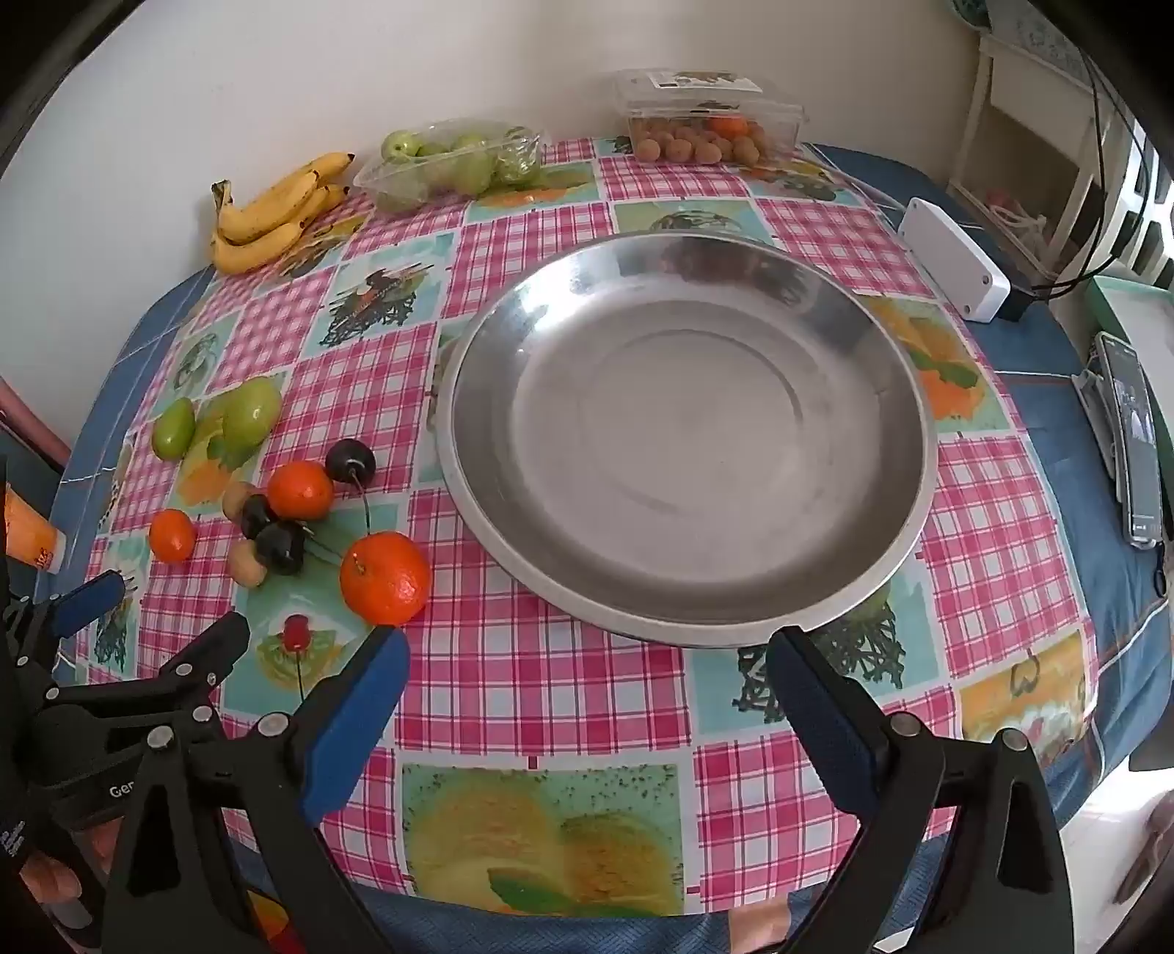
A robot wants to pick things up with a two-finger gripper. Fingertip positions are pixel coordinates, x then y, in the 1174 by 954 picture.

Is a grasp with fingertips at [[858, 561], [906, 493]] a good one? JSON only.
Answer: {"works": false, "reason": "too_narrow"}

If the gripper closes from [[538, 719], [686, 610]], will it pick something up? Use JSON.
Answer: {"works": false, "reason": "off_balance"}

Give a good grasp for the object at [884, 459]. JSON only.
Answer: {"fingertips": [[842, 501], [924, 549]]}

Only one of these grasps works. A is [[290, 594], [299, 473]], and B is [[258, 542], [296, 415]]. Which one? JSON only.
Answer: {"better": "A", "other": "finger_hits_object"}

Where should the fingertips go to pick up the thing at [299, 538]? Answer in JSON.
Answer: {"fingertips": [[288, 599], [322, 459]]}

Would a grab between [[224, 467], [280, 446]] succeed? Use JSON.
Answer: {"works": false, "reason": "slips"}

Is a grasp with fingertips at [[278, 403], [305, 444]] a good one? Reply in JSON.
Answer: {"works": false, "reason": "finger_hits_object"}

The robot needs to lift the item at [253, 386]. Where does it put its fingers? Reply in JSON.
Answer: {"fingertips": [[220, 467], [300, 381]]}

